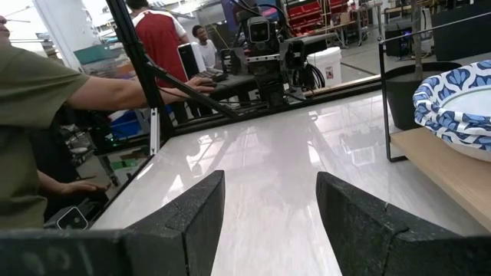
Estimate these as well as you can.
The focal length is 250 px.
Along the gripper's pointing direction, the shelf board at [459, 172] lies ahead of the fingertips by 15.0 centimeters.
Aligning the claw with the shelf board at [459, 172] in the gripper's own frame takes 22.9 centimeters right and 7.8 centimeters down.
